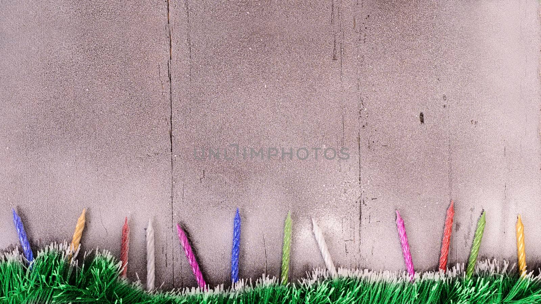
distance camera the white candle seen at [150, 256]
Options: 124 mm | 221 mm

221 mm

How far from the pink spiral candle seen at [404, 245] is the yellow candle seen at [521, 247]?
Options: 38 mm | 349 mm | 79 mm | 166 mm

79 mm

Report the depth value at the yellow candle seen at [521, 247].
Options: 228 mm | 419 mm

228 mm

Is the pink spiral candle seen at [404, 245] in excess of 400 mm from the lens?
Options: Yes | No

No

